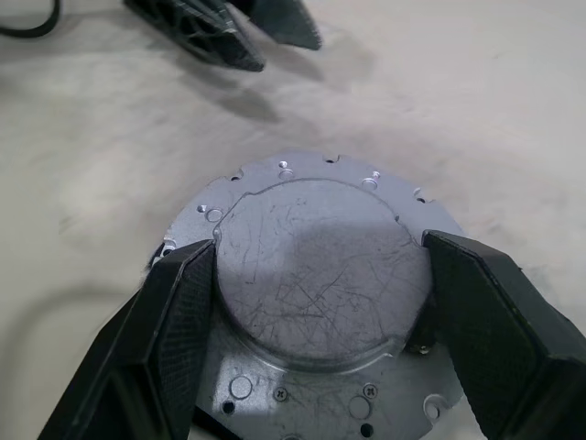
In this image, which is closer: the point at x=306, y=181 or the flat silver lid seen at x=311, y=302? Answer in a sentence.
In the depth comparison of the point at x=306, y=181 and the flat silver lid seen at x=311, y=302, the closer one is the flat silver lid seen at x=311, y=302.
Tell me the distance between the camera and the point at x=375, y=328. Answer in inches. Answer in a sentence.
The point at x=375, y=328 is at a depth of 3.3 in.
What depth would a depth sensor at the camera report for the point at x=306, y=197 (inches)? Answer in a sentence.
The point at x=306, y=197 has a depth from the camera of 4.3 in.
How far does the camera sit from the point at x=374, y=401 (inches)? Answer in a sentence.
The point at x=374, y=401 has a depth from the camera of 3.1 in.
